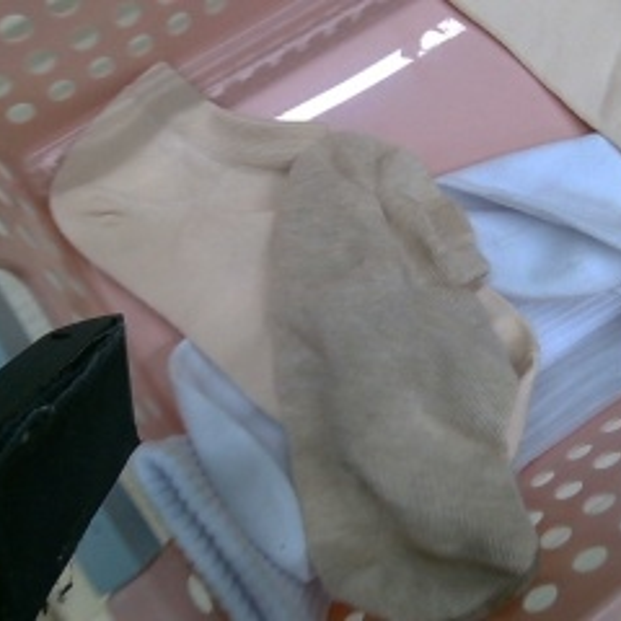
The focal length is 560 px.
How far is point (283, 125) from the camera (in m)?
0.203
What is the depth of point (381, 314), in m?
0.162
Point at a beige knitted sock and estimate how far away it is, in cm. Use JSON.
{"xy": [397, 379], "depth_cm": 15.7}
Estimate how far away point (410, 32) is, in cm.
21.8
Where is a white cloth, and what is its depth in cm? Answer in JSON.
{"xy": [260, 593], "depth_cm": 12.4}
